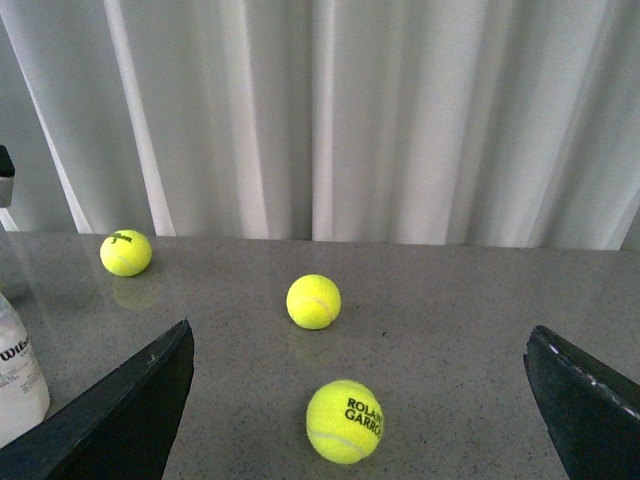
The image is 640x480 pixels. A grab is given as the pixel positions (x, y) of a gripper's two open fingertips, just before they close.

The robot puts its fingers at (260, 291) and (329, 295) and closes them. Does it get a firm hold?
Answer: No

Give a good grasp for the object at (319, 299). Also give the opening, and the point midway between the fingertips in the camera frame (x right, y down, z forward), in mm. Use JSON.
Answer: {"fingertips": [[278, 303], [350, 308]], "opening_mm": 89, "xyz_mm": [-8, 75, 494]}

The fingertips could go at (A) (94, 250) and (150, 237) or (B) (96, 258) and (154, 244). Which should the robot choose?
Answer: B

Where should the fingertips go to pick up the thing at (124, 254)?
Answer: [[94, 258], [157, 252]]

